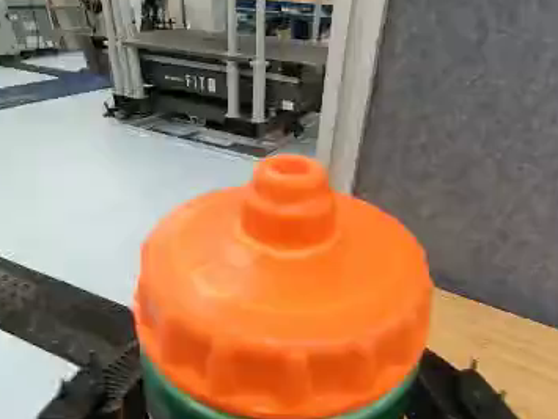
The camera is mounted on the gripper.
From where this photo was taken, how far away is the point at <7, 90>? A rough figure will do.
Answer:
The camera is 400 centimeters from the point at <7, 90>.
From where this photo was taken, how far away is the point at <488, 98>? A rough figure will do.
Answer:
The camera is 34 centimeters from the point at <488, 98>.
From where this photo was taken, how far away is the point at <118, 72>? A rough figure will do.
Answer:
The camera is 286 centimeters from the point at <118, 72>.
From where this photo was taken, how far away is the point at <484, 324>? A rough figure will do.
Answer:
The camera is 36 centimeters from the point at <484, 324>.
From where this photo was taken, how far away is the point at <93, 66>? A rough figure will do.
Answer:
The camera is 314 centimeters from the point at <93, 66>.
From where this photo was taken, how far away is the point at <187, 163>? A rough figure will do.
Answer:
The camera is 255 centimeters from the point at <187, 163>.
